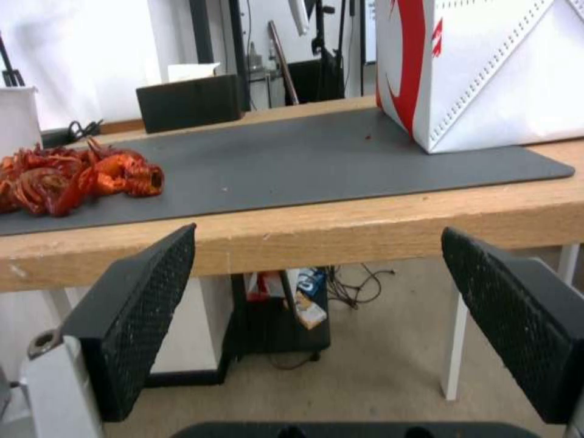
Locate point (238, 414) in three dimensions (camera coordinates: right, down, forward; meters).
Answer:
(-0.199, 0.533, 1.093)

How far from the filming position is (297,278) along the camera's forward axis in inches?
56.91

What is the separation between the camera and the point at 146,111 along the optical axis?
2.222ft

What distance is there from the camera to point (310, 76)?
2.710 m

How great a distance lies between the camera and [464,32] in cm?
23.8

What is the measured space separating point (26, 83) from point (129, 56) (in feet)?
1.073

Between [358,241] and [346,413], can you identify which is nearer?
[358,241]

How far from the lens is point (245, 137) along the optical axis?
471 millimetres

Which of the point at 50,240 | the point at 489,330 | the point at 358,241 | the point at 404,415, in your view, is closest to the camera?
the point at 489,330

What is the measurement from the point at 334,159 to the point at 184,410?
111.0 cm

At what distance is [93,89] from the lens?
821mm

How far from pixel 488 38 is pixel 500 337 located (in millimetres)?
224

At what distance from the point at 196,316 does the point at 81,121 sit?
0.605 m

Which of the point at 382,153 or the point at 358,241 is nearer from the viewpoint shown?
the point at 358,241

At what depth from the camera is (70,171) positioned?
0.306 metres

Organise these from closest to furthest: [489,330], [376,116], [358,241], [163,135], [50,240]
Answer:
1. [489,330]
2. [358,241]
3. [50,240]
4. [376,116]
5. [163,135]

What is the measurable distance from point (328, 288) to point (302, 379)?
19.46 inches

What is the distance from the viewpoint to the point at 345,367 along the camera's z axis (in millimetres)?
1210

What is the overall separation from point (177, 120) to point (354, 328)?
103.3 centimetres

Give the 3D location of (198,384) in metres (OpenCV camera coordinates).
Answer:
(-0.382, 0.493, 1.201)

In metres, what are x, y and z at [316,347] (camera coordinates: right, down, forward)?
(0.095, 0.383, 1.212)

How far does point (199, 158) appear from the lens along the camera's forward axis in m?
0.393

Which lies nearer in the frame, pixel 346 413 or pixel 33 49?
pixel 33 49
